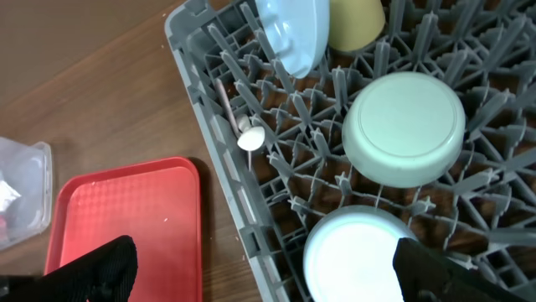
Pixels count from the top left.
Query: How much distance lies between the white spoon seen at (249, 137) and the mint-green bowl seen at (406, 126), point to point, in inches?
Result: 6.0 inches.
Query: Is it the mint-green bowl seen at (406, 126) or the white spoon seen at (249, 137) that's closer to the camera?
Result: The mint-green bowl.
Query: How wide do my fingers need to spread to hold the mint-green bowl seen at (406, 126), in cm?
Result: 10.5 centimetres.
